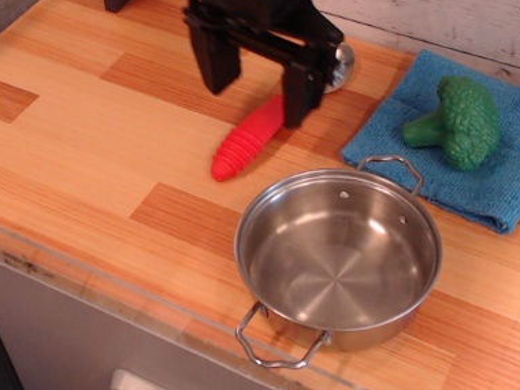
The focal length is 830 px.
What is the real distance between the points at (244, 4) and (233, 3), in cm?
0.7
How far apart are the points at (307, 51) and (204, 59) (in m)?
0.070
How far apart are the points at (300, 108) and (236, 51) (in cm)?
6.7
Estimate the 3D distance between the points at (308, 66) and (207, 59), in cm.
7.0
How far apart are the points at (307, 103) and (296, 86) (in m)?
0.012
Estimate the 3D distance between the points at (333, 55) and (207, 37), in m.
0.076
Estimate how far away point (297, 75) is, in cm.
43.4
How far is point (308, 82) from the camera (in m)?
0.435
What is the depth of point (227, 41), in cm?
48.1
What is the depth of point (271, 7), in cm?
42.3
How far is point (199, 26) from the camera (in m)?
0.457
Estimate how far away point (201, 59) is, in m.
0.473
